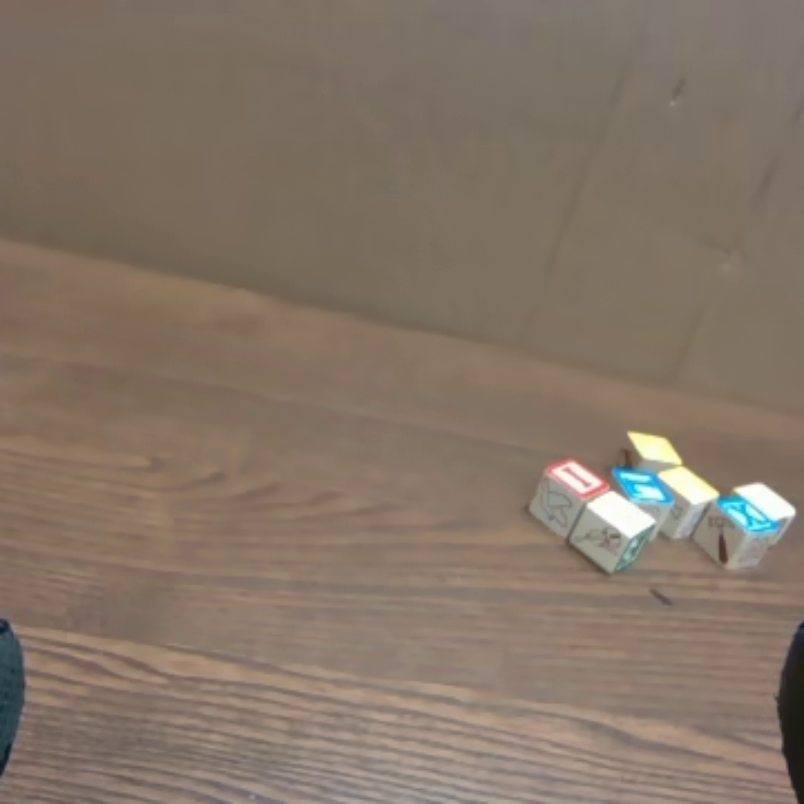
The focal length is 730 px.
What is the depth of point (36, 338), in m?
0.465
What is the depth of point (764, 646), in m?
0.379
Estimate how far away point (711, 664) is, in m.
0.357
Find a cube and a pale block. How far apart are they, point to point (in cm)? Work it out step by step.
Cube: pixel (693, 492), depth ≈ 43.8 cm
Pale block: pixel (733, 534), depth ≈ 42.6 cm
Difference across the image ≈ 3.0 cm
Depth difference = 43.8 - 42.6 = 1.2 cm
Total distance = sqrt(difference across the image^2 + depth difference^2) = sqrt(3.0^2 + 1.2^2) = 3.2 cm
